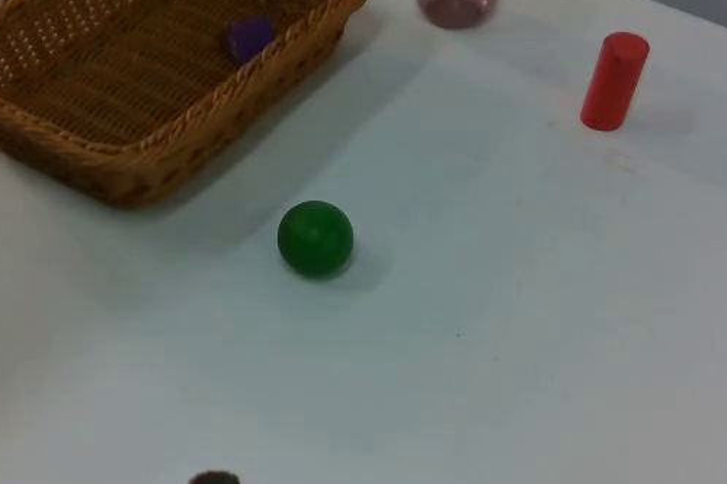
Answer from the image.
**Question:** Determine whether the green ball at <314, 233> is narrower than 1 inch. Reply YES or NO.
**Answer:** NO.

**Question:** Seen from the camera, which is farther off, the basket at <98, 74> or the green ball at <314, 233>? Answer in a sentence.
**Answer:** The basket is further.

